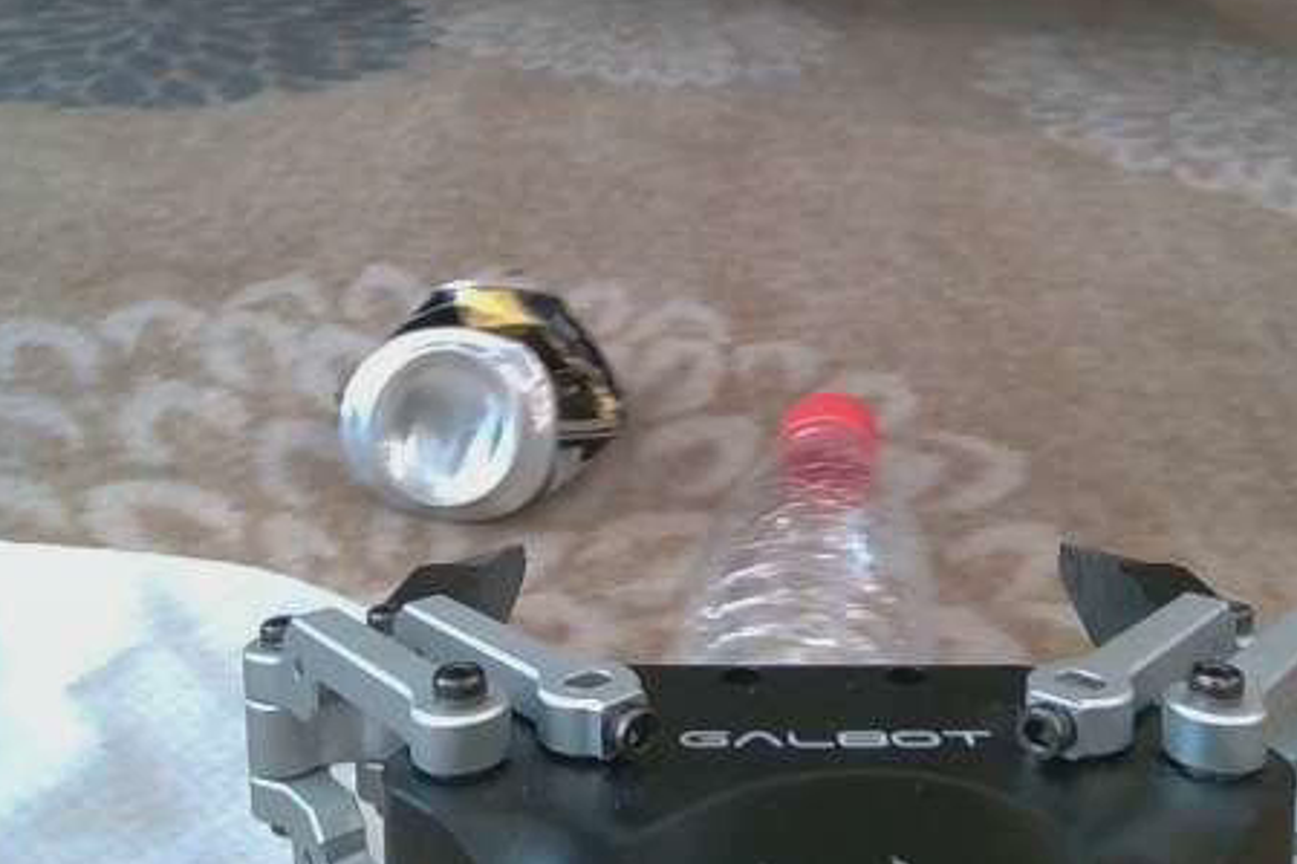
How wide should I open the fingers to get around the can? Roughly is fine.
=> Around 4 inches across.
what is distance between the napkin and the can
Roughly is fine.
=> Around 5 inches.
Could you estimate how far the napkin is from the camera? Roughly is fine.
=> Somewhere near 10 inches.
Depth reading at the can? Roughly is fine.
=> That's 14 inches.
